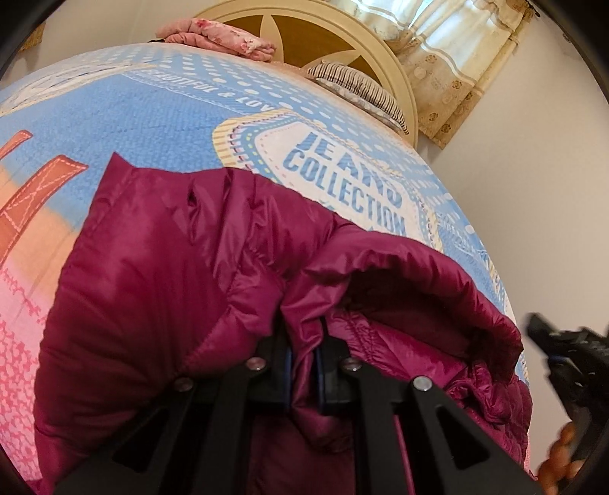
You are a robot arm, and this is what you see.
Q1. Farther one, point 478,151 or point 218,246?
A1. point 478,151

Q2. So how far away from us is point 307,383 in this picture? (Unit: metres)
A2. 0.08

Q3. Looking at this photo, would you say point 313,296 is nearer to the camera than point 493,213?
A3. Yes.

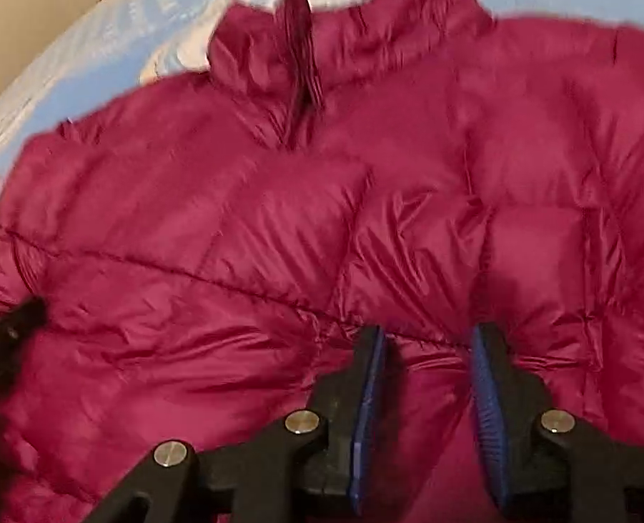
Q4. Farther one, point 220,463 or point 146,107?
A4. point 146,107

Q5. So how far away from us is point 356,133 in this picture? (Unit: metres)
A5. 0.18

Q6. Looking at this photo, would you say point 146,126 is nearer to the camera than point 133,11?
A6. Yes.

